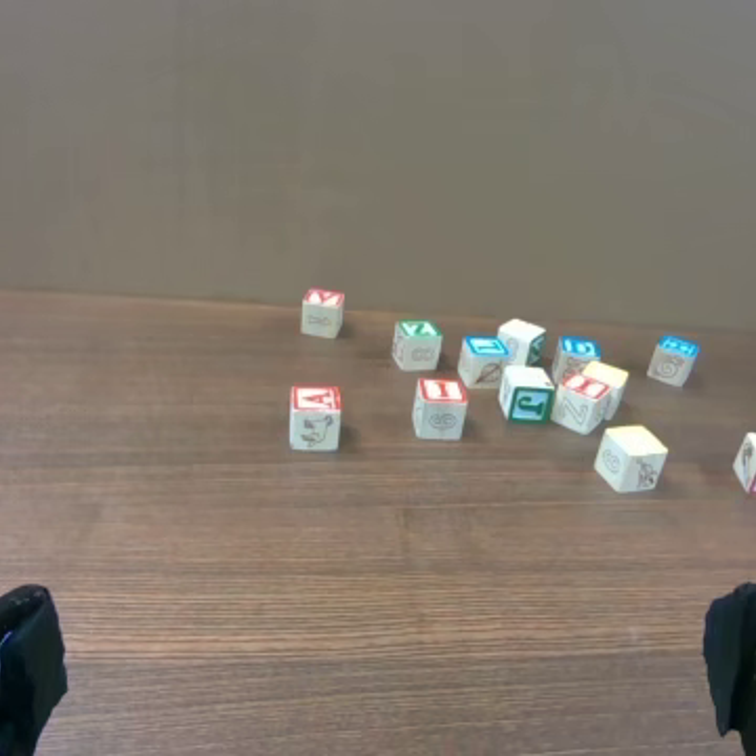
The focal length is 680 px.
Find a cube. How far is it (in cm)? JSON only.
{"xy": [631, 458], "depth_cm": 41.9}
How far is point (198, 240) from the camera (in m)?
0.58
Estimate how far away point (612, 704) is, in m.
0.29
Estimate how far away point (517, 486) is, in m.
0.42
